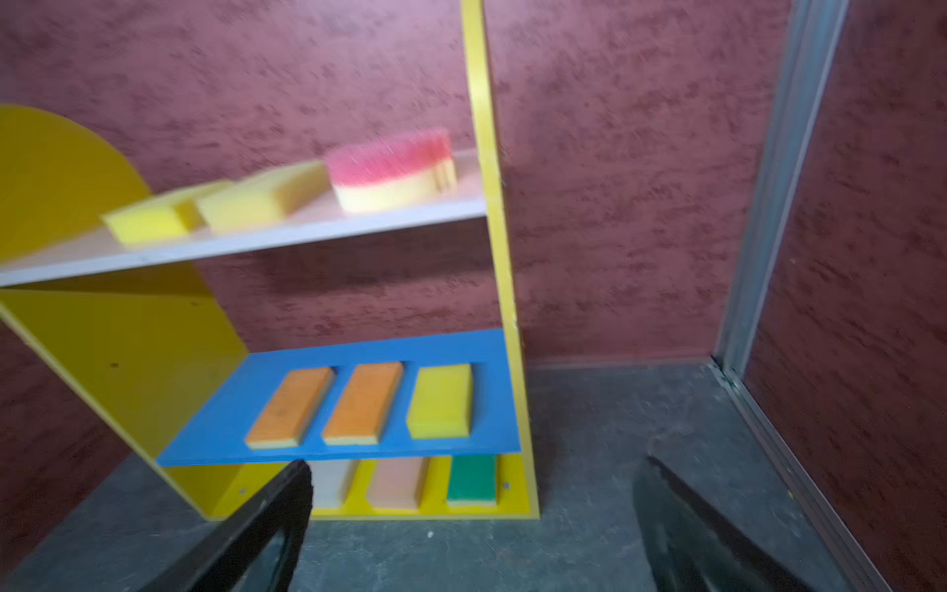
Q: With +z pointing forward from the camera, does the pink sponge at x=386, y=173 have the lesser z coordinate compared with the smooth yellow sponge at x=442, y=399? Return JSON.
A: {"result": "yes"}
Q: Between saying the coarse yellow sponge at x=271, y=194 is on the photo's right and saying it is on the photo's left, which is accurate, the first or the second? Return JSON.
A: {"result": "the second"}
Q: If the pink sponge at x=386, y=173 is ranked as more distant from the camera than the smooth yellow sponge at x=442, y=399, is that ranking correct or wrong? Return JSON.
A: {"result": "wrong"}
Q: A sideways reach starts at the coarse yellow sponge at x=271, y=194 and ends at the smooth yellow sponge at x=442, y=399. Which image direction is that, left or right? Return JSON.
A: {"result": "right"}
